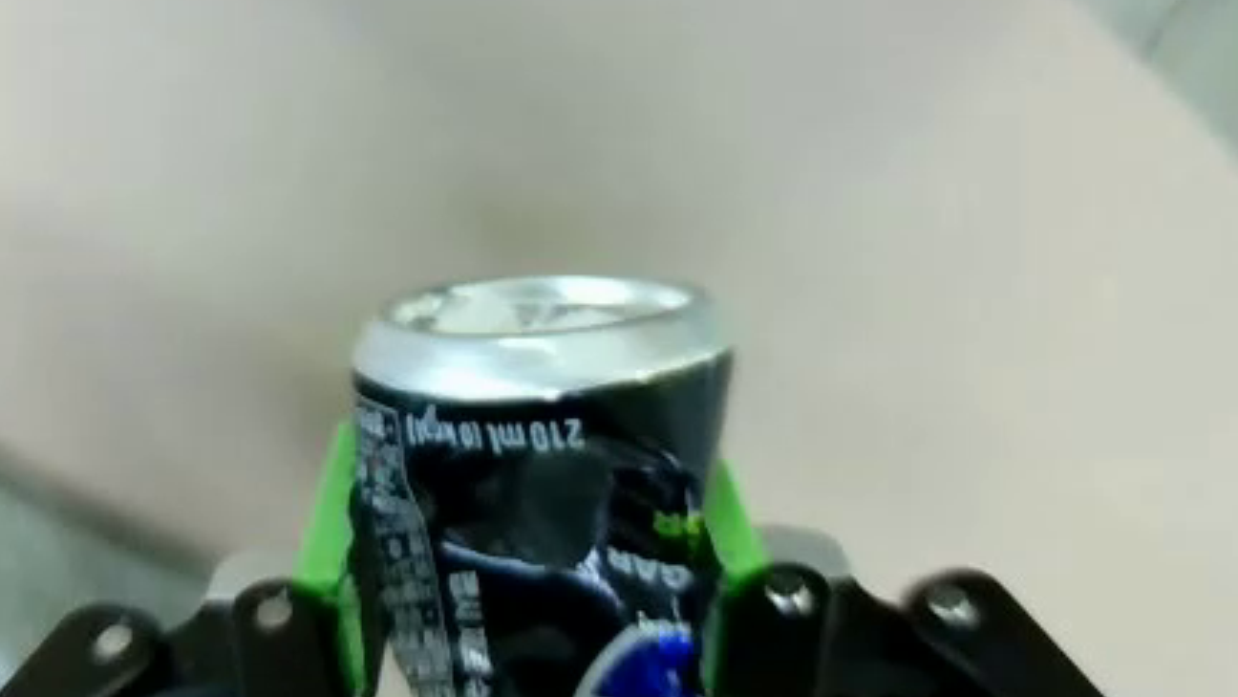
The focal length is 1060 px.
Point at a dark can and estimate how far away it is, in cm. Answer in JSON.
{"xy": [537, 414], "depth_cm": 11.3}
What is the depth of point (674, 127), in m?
0.27
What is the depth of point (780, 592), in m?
0.10
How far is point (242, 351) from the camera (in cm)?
27.1
